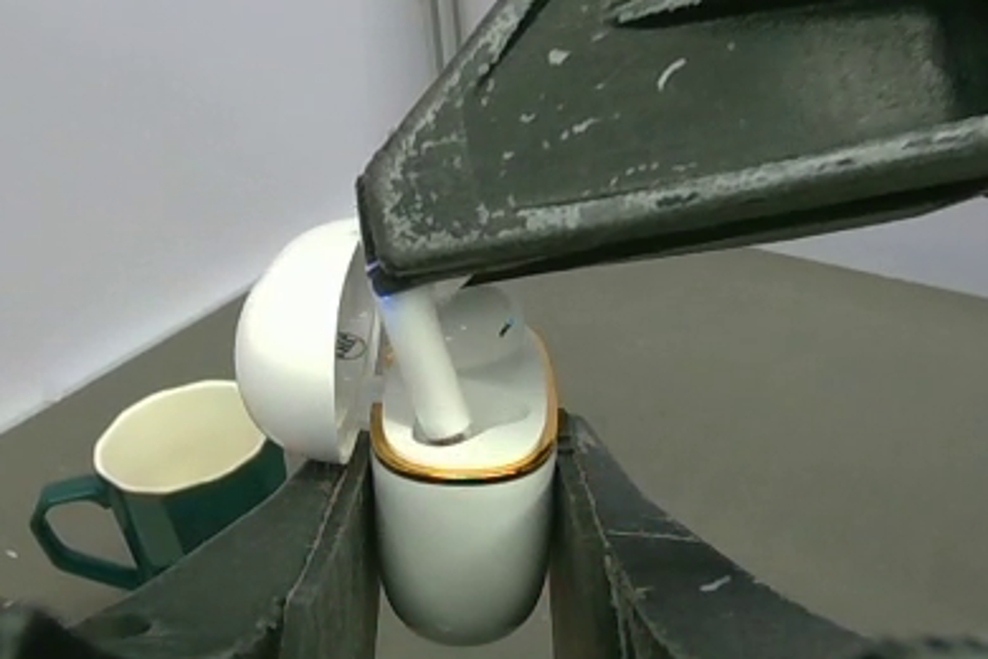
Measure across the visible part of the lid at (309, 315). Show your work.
Physical size ≈ 2.8 cm
Endpoints: (297, 451), (317, 229)
Size in the image = √((317 − 297)² + (451 − 229)²) = 223 px
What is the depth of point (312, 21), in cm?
85.0
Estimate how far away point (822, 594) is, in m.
0.483
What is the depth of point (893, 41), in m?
0.109
